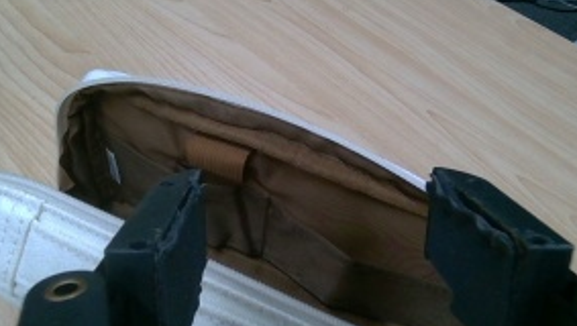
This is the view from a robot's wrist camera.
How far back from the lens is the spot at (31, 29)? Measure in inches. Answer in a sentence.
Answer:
The range from the camera to the spot at (31, 29) is 13.3 inches.
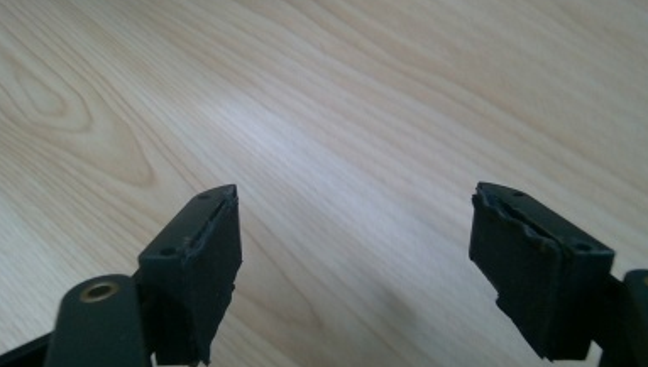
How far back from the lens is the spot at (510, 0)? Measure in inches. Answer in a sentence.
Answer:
The range from the camera to the spot at (510, 0) is 8.7 inches.
